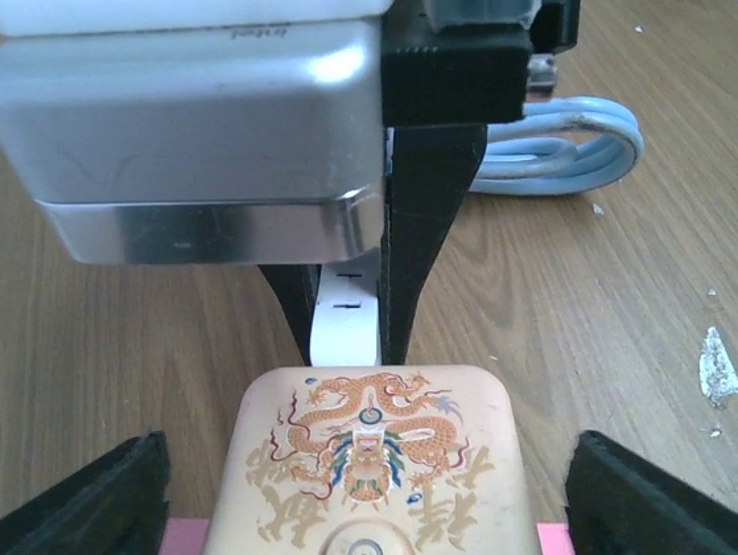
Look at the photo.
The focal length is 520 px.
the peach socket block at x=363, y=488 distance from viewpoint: 8.9 centimetres
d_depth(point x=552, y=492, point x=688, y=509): 10.7 centimetres
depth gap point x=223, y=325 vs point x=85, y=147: 15.8 centimetres
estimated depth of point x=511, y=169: 21.7 centimetres
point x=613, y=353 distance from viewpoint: 19.3 centimetres
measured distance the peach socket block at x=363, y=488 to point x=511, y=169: 16.3 centimetres
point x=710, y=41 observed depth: 27.6 centimetres
